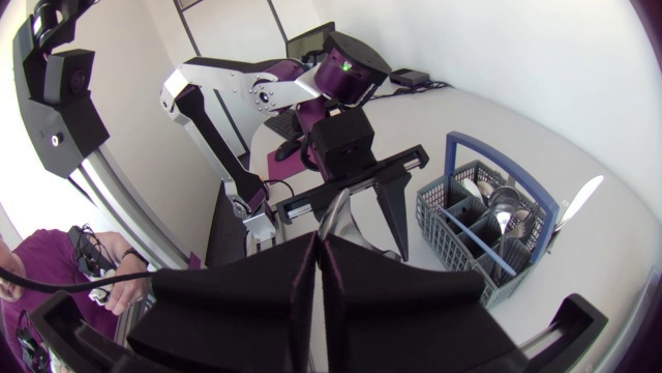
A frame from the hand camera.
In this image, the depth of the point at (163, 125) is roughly 1.77 m.
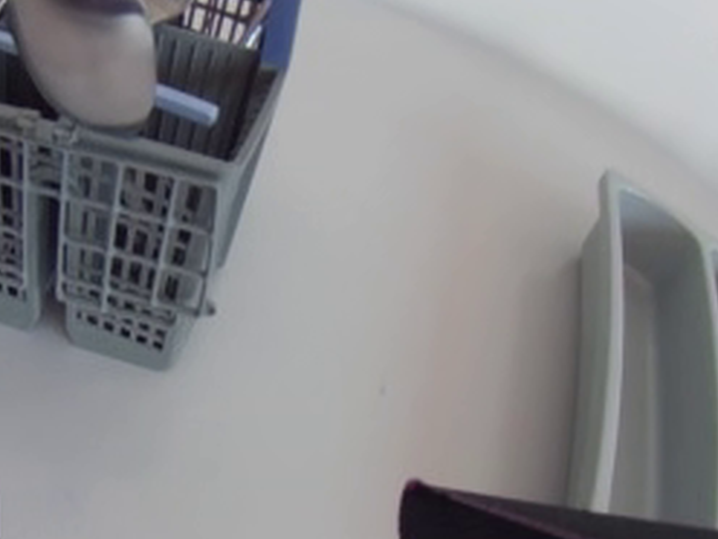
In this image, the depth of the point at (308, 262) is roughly 0.34 m.
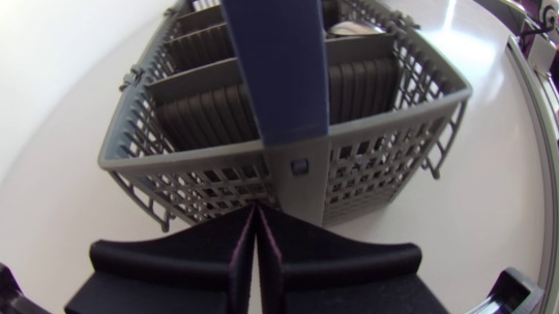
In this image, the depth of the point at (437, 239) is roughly 0.14 m.
